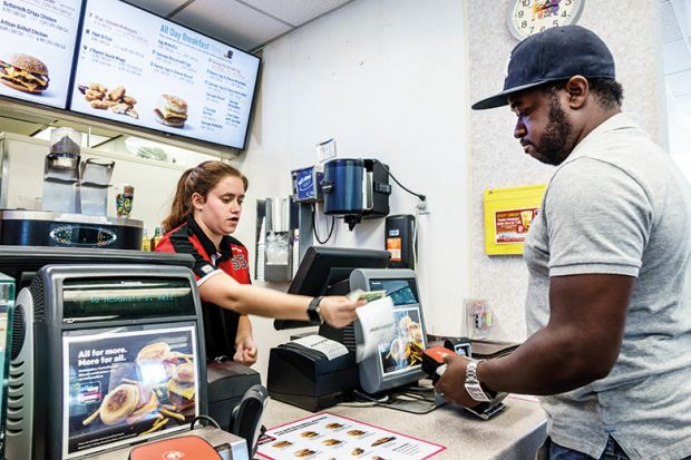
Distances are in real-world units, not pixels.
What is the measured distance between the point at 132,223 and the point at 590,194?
6.47 ft

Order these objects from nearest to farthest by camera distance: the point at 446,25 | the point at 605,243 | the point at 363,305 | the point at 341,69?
1. the point at 605,243
2. the point at 363,305
3. the point at 446,25
4. the point at 341,69

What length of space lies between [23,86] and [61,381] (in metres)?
2.38

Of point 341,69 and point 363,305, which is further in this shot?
point 341,69

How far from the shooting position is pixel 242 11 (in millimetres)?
3014

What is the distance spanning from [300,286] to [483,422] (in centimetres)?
65

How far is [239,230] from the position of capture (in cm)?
358

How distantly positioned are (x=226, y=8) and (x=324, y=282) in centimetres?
225

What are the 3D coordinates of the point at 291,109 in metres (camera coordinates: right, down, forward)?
(-0.37, -0.83, 3.24)

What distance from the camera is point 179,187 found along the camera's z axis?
195 centimetres

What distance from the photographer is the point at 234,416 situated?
768 millimetres

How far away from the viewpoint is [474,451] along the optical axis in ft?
3.66

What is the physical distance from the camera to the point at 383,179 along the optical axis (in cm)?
256

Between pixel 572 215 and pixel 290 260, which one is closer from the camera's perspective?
pixel 572 215

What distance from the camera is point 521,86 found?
1.04 metres

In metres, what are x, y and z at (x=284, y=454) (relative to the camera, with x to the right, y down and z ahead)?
(-0.14, 0.51, 1.07)

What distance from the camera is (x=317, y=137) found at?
3045mm

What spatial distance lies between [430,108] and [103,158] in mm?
1981

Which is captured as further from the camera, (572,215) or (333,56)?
(333,56)

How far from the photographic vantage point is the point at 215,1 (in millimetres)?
2904

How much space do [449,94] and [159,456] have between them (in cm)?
216

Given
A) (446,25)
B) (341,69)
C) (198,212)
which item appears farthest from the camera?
(341,69)

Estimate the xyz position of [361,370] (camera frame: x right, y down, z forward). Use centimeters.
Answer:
(5, 44, 149)
